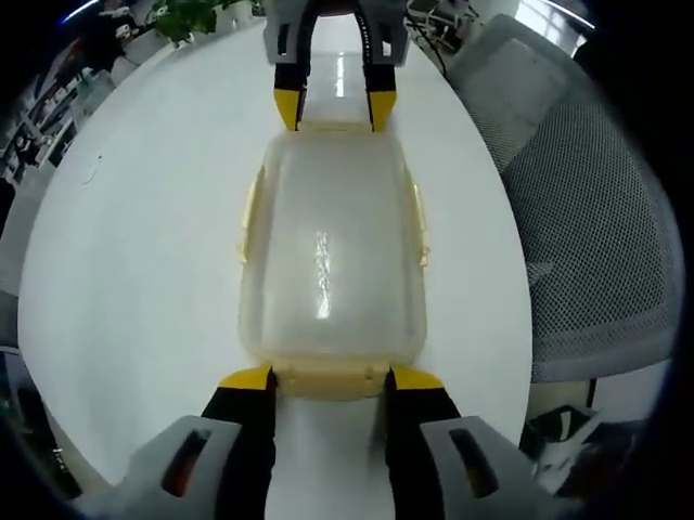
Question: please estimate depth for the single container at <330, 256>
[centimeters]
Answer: Estimated at 14.8 cm.

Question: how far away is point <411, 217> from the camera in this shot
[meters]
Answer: Approximately 0.157 m.

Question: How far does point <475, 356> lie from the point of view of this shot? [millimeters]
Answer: About 123 mm from the camera.

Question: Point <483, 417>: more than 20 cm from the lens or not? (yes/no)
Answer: no

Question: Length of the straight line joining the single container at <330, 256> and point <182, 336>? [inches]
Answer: 4.8 in

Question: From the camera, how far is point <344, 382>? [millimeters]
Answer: Its depth is about 110 mm.

